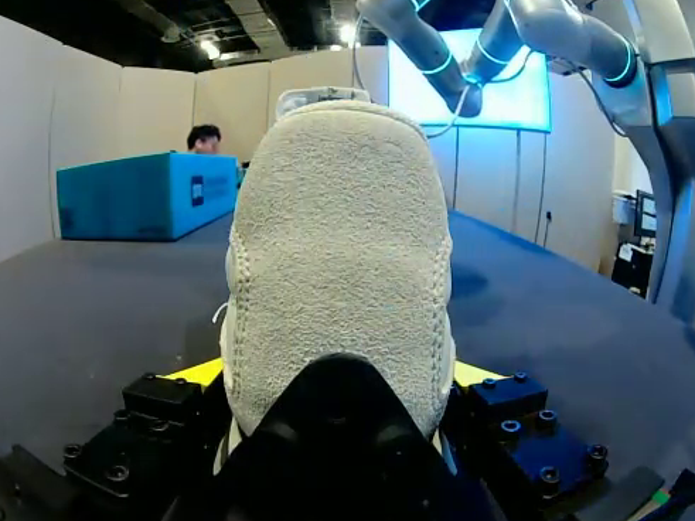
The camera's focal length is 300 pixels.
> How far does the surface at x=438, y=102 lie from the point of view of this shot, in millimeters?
1598 millimeters
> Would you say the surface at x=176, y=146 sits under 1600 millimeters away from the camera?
no
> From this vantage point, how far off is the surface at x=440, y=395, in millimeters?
81 millimeters
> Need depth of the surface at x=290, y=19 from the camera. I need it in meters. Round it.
3.77 meters
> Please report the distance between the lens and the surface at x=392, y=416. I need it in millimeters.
64 millimeters
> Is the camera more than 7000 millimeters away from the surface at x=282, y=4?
no
